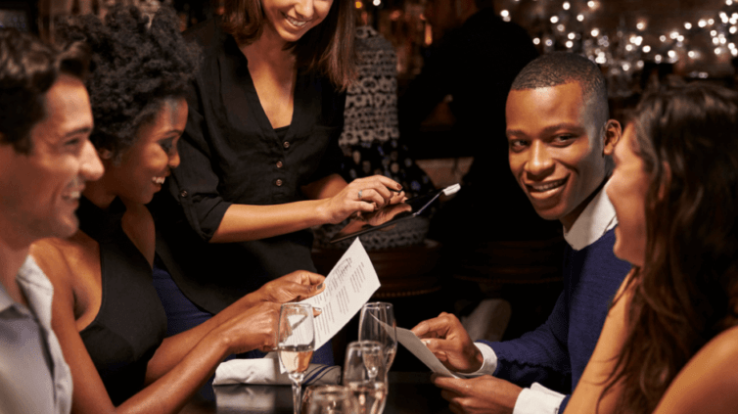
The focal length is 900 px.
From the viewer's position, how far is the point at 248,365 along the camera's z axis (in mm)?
1844

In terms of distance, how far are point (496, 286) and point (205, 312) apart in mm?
1959

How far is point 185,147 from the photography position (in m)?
2.18

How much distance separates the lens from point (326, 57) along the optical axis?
2.33 metres

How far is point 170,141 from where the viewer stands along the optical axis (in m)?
1.71

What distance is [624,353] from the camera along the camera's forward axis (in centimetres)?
133

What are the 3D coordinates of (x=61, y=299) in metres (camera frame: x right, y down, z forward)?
(-0.49, 0.15, 1.46)

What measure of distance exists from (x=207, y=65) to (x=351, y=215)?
20.3 inches

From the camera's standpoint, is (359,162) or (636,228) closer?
(636,228)

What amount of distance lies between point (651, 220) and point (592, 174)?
0.64m

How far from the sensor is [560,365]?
197 centimetres

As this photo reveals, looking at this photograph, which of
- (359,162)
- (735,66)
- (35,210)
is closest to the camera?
(35,210)

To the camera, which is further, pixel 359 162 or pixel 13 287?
pixel 359 162

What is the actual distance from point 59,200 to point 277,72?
1282 mm

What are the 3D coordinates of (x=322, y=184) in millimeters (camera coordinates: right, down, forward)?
(-128, -62, 2479)

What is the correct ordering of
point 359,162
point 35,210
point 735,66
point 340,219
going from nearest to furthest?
point 35,210, point 340,219, point 359,162, point 735,66

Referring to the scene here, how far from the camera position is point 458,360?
6.03 ft

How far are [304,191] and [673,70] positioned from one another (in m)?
4.73

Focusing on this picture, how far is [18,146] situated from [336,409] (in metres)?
0.53

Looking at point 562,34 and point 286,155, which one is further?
point 562,34

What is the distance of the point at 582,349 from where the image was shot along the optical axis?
67.6 inches

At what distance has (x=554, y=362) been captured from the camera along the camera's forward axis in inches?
77.4

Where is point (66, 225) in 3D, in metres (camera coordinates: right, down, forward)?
(-0.37, 0.02, 1.11)
